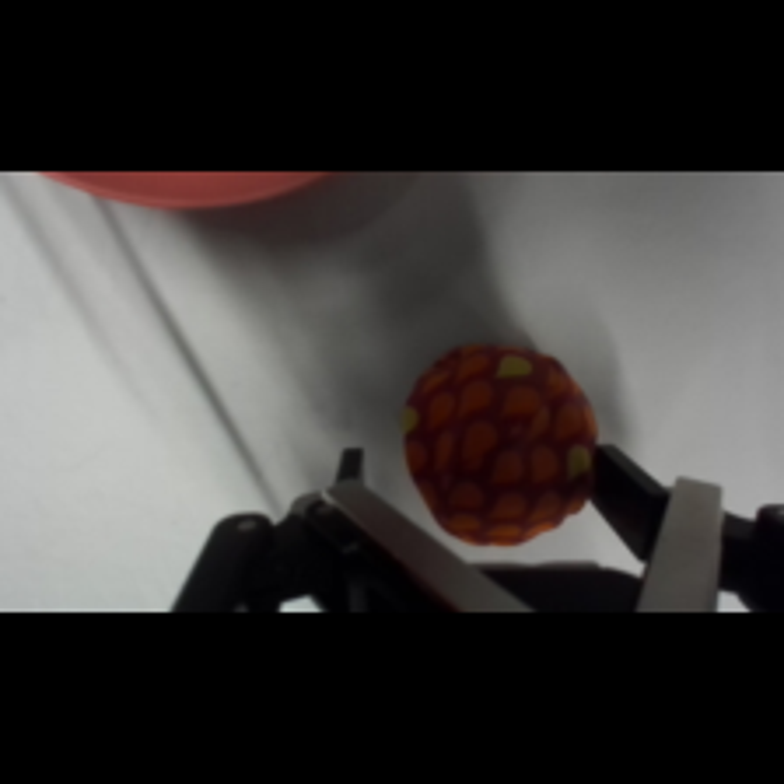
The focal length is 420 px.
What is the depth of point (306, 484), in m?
0.196
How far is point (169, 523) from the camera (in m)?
0.204
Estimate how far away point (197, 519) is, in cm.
20.2
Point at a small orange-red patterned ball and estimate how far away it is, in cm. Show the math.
Location: (498, 442)
Edges: (500, 348), (500, 544)
Span in the image = 544 - 348 = 196 px
Actual span ≈ 6.6 cm
Distance = focal length × actual span / span in the image = 420 × 6.6 / 196 = 14.1 cm
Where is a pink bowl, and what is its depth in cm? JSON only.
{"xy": [152, 190], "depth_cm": 11.1}
